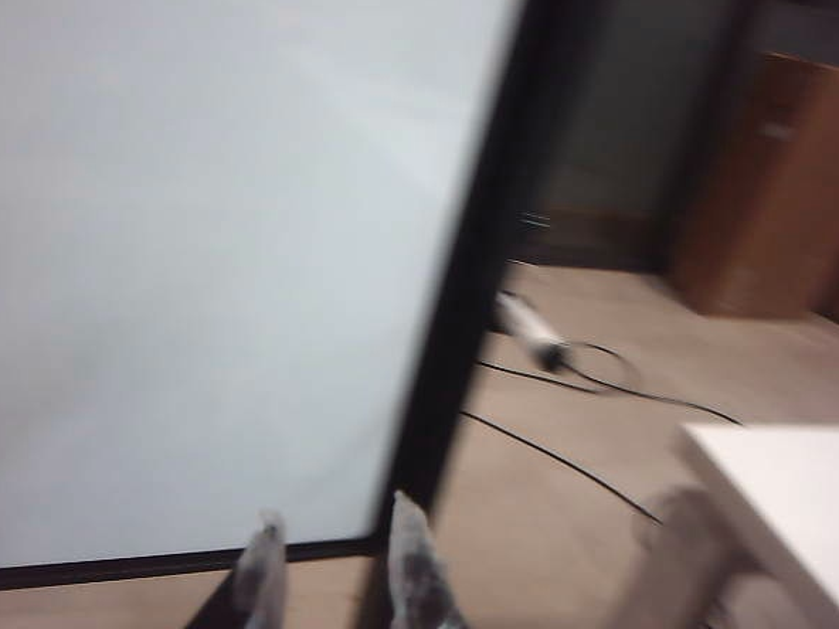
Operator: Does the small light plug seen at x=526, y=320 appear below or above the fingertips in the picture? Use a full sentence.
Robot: In the picture, the small light plug seen at x=526, y=320 is above the fingertips.
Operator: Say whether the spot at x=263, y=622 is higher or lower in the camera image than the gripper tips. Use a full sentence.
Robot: In the camera image, the spot at x=263, y=622 appears lower than the gripper tips.
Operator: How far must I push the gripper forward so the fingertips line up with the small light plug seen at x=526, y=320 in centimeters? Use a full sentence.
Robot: The remaining forward travel before the fingers are even with the small light plug seen at x=526, y=320 is 20.8 cm.
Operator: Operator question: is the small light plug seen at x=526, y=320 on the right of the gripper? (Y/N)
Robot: Y
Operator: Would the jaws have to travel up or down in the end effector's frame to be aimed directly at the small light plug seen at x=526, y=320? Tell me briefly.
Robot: You'd move down.
